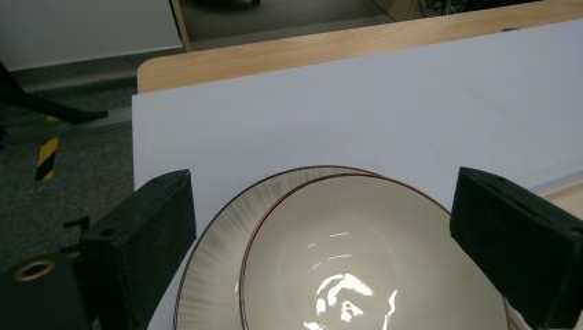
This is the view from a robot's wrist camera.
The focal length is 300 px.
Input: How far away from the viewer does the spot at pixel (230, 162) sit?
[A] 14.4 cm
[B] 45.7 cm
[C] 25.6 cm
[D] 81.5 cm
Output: C
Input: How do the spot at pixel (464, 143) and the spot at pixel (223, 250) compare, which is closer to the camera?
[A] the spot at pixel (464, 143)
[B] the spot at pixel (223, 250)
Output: B
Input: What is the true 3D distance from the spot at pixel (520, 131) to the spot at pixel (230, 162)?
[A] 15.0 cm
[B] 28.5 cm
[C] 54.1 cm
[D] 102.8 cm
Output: B
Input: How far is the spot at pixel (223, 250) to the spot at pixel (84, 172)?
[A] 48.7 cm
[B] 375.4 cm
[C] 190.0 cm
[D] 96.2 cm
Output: D
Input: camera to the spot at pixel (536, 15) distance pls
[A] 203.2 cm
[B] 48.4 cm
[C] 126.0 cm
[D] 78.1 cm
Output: B
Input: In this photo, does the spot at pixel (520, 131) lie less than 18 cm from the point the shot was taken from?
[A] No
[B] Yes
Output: A
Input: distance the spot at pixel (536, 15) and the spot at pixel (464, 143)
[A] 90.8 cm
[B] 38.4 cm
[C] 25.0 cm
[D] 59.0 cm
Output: B
